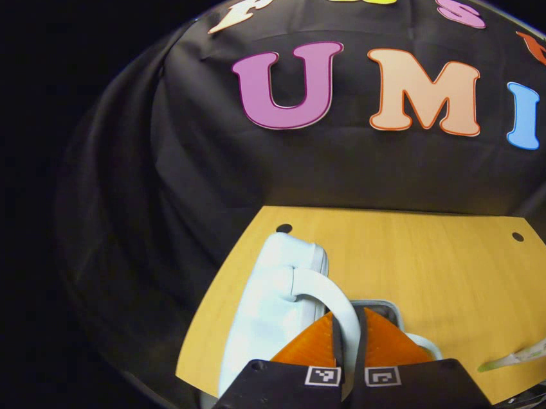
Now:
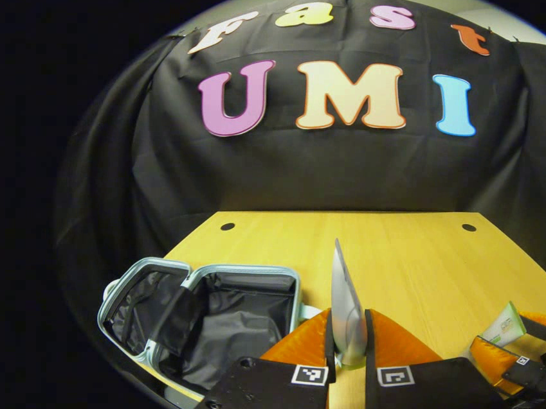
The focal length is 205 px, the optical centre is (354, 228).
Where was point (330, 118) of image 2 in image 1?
[408, 119]
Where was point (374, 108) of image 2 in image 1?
[453, 113]
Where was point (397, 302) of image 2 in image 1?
[468, 315]
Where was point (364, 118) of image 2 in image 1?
[442, 122]
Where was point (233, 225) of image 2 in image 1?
[289, 226]
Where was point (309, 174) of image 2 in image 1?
[375, 176]
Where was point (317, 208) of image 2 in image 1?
[379, 208]
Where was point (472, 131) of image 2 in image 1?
[536, 144]
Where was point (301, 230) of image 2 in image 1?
[370, 237]
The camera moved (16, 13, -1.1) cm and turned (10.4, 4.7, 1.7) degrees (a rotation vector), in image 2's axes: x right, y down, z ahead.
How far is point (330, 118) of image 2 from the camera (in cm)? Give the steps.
Same point in image 1: (408, 119)
Lens distortion: too large to triangulate
Depth by eye: about 53.4 cm
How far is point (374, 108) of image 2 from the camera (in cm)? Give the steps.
Same point in image 1: (453, 113)
Lens distortion: too large to triangulate
Depth by eye: about 52.0 cm
